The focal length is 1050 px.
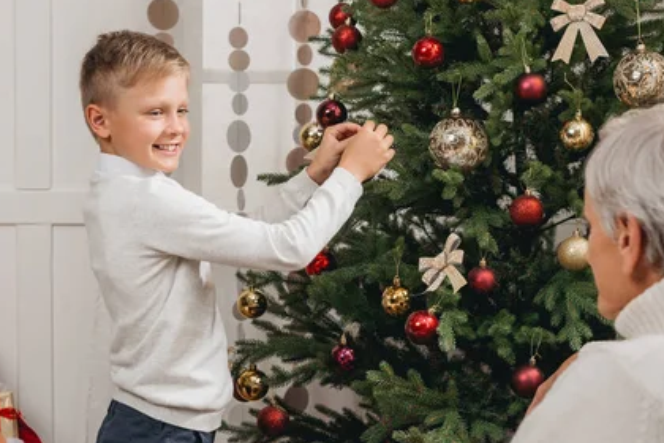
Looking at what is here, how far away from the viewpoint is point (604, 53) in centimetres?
204

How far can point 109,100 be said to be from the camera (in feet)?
6.84

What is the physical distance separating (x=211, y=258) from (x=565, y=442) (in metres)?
1.03

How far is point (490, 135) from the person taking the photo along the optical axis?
208 centimetres

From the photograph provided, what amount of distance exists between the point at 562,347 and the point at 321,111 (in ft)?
2.37

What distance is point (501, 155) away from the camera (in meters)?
2.20

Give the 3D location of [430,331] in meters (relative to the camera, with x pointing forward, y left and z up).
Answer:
(2.03, -0.19, -0.21)

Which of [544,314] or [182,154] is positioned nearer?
[544,314]

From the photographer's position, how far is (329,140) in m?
2.06

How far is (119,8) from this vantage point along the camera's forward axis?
308 centimetres

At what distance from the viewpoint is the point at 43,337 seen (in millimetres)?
3074

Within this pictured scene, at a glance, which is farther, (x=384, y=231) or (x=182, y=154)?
(x=182, y=154)

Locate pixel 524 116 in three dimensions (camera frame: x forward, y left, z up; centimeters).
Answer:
(219, -40, 22)

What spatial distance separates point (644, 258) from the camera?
3.91ft

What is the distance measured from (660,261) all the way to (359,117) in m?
1.32

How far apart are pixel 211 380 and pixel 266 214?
37cm

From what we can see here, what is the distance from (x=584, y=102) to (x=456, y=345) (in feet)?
1.87

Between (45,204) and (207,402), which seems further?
(45,204)

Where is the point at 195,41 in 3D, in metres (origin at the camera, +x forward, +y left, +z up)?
(3.10, 0.40, 0.53)

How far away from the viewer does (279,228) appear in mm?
1944

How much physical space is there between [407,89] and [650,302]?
3.77ft
